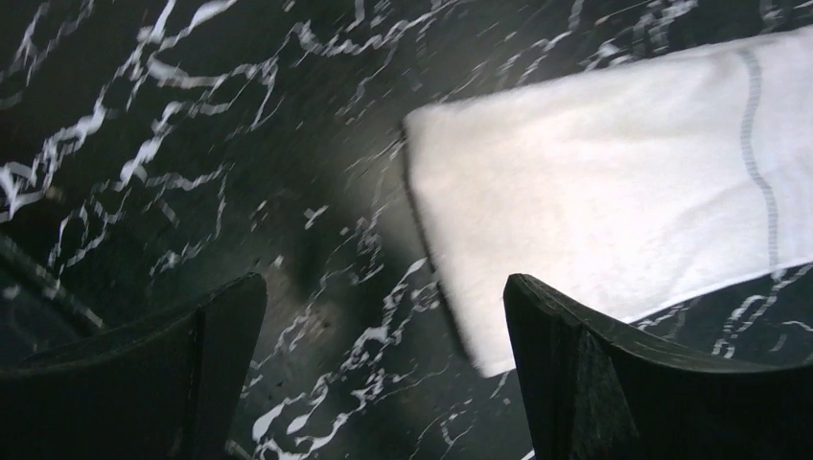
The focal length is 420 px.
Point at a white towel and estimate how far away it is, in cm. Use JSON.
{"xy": [611, 181], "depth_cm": 25.5}
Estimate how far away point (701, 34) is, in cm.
27.6
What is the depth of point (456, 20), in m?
0.26
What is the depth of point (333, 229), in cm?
25.1
